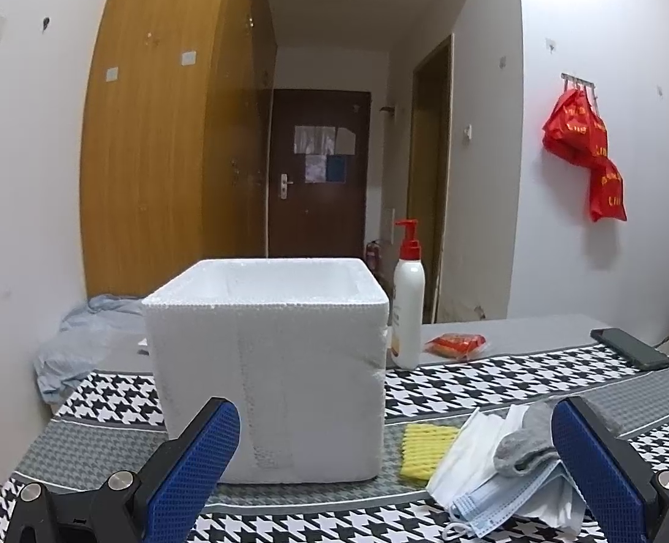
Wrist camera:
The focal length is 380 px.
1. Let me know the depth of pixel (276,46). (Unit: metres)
The camera is 3.54 m from pixel (276,46).
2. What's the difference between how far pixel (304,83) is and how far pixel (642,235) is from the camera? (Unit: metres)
2.20 m behind.
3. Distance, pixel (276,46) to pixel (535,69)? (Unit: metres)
3.14 m
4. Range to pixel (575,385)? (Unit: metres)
I'd estimate 0.41 m.
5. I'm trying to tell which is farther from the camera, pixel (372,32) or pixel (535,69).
Pixel (372,32) is the farther one.
